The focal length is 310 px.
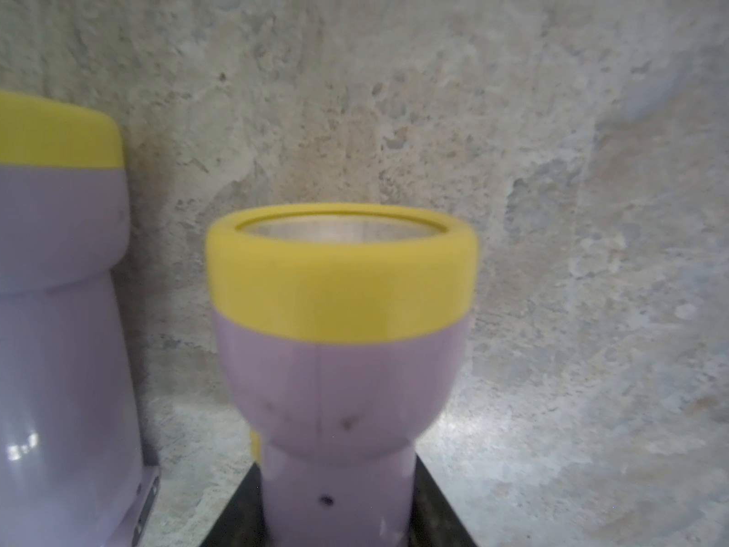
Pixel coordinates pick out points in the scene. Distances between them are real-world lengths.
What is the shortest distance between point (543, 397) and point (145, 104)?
140mm

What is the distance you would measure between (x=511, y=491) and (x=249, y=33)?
0.153 metres

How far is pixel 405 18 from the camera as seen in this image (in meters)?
0.075

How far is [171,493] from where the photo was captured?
0.106 m

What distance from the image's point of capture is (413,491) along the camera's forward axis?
76mm

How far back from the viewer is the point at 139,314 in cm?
9.0

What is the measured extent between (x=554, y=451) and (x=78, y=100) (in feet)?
0.566

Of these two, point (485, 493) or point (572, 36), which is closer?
point (572, 36)

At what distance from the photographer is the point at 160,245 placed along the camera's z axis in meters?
0.085

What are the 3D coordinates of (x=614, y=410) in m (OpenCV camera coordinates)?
(0.079, 0.041, 0.102)

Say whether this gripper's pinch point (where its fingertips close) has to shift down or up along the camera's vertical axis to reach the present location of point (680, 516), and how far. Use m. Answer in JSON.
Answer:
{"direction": "down", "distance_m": 0.025}

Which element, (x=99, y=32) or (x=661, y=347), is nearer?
(x=99, y=32)

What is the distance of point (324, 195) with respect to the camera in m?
0.084

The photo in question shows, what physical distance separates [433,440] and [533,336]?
0.148 feet

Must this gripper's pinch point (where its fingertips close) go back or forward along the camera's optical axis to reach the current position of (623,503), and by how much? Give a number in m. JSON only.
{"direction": "forward", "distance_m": 0.019}

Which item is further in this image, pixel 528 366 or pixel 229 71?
pixel 528 366

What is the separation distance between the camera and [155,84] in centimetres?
7.6

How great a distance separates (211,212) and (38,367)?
51mm

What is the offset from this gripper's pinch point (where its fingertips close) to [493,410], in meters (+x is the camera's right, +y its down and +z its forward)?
(0.049, -0.013, 0.009)

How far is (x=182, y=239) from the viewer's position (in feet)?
0.279

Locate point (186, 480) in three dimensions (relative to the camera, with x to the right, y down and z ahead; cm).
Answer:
(-6.6, 7.1, 10.4)

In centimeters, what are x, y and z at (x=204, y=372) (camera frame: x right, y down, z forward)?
(-5.2, 3.0, 9.4)

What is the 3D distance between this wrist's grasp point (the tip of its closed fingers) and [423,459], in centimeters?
3.1

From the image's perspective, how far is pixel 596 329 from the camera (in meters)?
0.096
